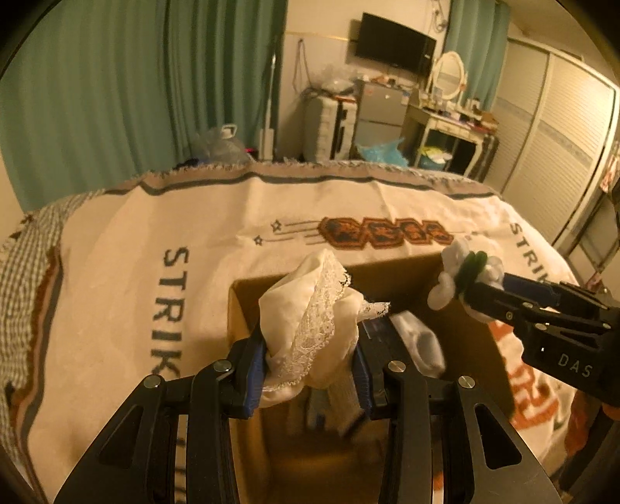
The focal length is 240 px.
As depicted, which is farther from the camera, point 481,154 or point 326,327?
point 481,154

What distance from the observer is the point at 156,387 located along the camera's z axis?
0.061 meters

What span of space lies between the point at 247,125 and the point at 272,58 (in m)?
0.620

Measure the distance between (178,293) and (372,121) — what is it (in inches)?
67.38

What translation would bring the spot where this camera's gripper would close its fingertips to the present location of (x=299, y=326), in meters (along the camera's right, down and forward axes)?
(-0.003, -0.008, -0.036)

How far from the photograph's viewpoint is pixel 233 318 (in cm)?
16.9

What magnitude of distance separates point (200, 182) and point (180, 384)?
16.01 inches

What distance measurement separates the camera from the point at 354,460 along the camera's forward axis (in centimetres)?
17.5

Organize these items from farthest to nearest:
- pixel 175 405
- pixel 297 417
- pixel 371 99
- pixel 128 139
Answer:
1. pixel 371 99
2. pixel 128 139
3. pixel 297 417
4. pixel 175 405

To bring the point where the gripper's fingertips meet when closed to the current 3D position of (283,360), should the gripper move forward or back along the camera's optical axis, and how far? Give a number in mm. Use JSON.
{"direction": "back", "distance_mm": 41}

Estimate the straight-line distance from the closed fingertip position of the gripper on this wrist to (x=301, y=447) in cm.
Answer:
15.4

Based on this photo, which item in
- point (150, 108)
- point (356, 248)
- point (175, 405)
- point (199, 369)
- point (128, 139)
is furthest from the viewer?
point (150, 108)

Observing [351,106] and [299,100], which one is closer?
[351,106]

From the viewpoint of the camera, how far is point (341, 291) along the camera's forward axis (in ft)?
0.357

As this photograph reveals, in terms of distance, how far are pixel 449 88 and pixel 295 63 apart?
1.428 metres

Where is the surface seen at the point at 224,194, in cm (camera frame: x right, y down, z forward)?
(-14.0, -11.3, 37.9)

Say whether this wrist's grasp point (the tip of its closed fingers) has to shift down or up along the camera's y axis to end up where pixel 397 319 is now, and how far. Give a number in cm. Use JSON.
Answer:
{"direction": "down", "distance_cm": 2.2}

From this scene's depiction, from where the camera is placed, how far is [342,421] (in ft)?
0.499

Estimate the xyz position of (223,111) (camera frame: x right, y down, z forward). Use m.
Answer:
(-0.688, -1.225, 1.594)

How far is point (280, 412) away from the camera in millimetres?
201

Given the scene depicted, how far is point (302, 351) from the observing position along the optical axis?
9.1cm

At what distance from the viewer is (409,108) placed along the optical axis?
5.335 ft

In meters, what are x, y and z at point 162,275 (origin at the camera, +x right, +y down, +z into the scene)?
(-0.198, 0.021, 0.284)

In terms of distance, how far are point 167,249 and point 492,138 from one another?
103.97 inches

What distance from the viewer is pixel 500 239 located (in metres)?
0.405

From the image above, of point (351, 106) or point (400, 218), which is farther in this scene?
point (351, 106)

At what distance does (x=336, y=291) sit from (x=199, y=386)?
0.070 m
